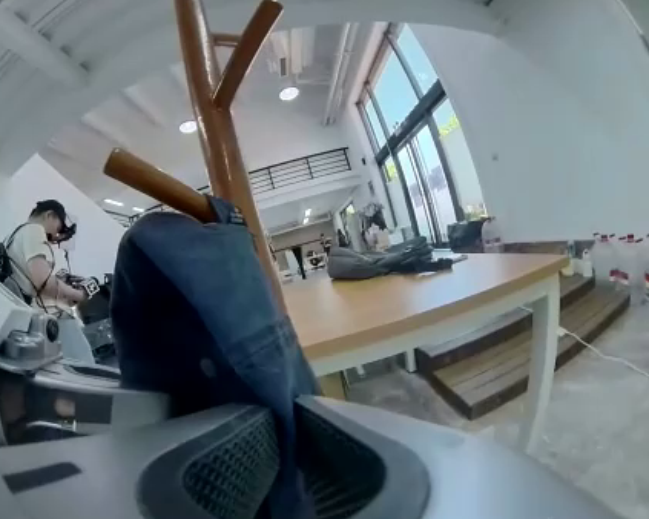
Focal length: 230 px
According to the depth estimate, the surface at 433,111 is 145.3 inches from the camera.
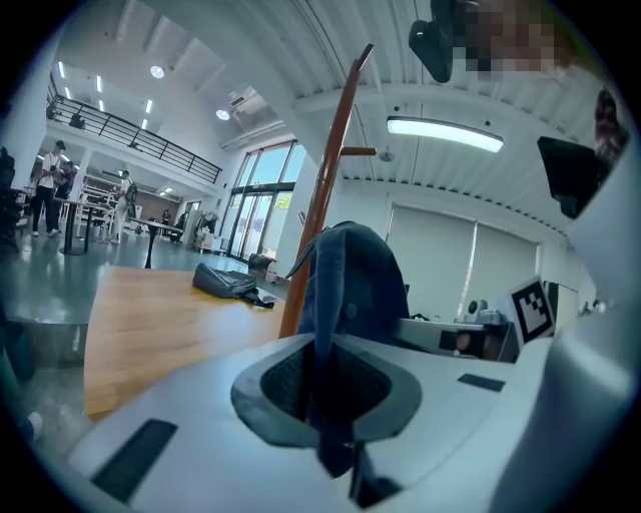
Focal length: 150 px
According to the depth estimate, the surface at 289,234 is 142.9 inches from the camera.
